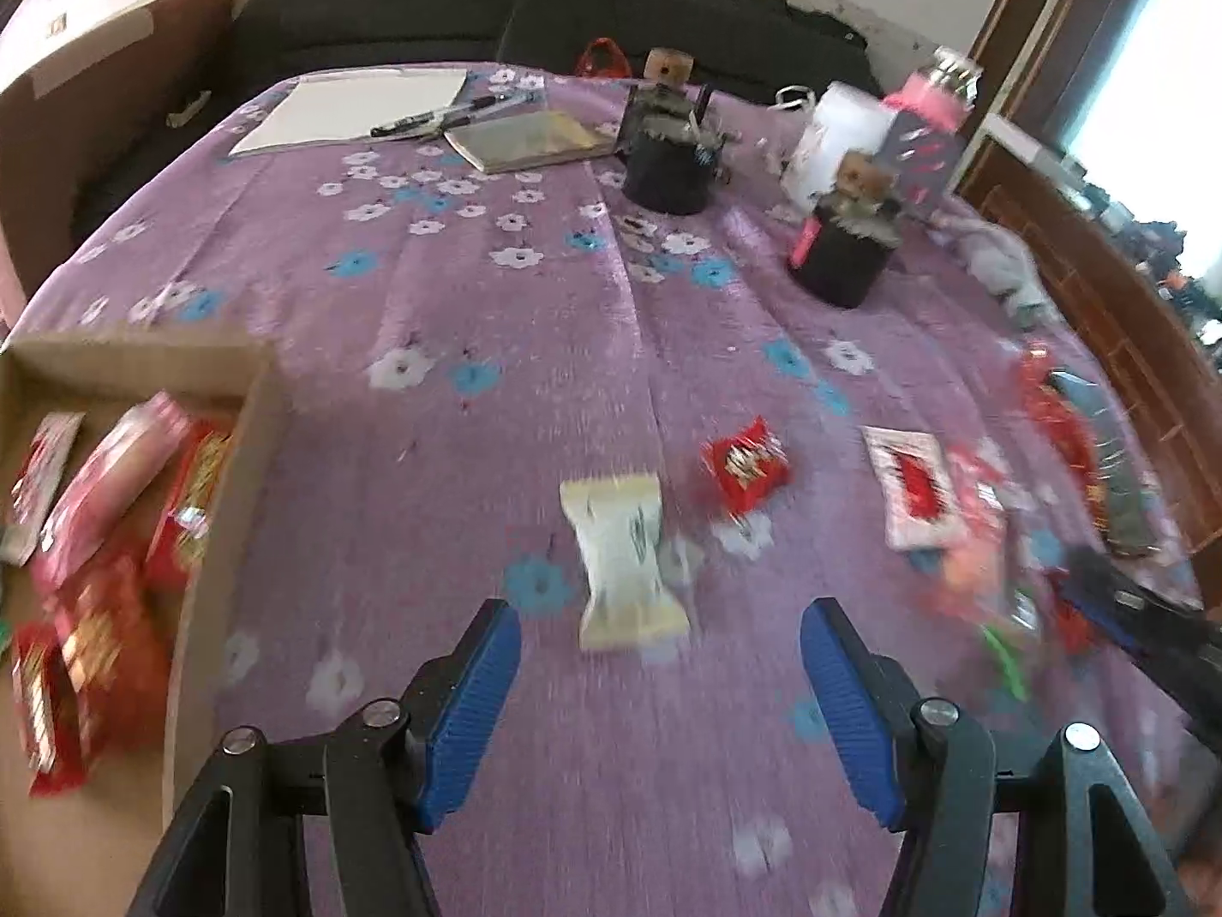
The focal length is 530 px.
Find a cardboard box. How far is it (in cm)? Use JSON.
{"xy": [249, 465], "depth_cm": 13.4}
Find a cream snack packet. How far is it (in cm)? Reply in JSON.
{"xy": [624, 566], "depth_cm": 16.5}
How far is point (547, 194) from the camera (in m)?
0.30
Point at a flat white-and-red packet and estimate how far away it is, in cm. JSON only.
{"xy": [915, 488], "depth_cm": 22.2}
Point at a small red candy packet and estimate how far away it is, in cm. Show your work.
Position in the image: (746, 470)
Edges: (732, 435), (765, 499)
Size in the image = sqrt((765 - 732)^2 + (499 - 435)^2) = 72 px
Real size ≈ 2.8 cm
Depth = focal length * real size / size in the image = 530 * 2.8 / 72 = 20.6 cm
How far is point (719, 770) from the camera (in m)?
0.14
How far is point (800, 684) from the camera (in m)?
0.17
